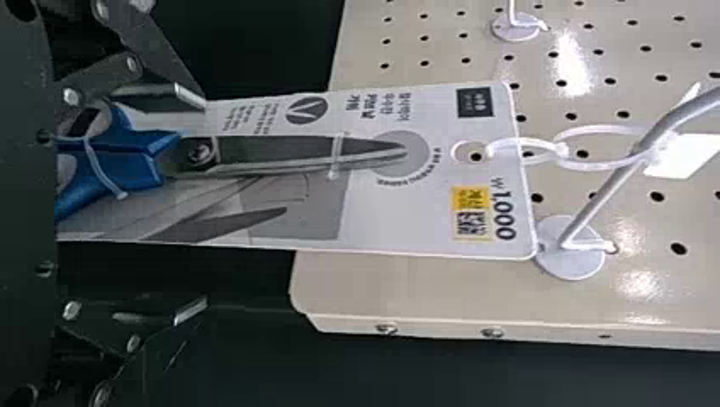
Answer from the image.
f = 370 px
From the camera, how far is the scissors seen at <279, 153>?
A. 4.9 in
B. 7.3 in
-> A
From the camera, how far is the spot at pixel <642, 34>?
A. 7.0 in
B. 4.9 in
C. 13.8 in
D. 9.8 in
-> D
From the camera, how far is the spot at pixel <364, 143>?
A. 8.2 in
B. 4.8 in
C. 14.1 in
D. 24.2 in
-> B
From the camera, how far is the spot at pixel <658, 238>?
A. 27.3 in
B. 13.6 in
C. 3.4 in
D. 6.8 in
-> D
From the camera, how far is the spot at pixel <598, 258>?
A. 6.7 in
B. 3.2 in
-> A
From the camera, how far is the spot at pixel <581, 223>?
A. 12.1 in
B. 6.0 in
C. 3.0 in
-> B
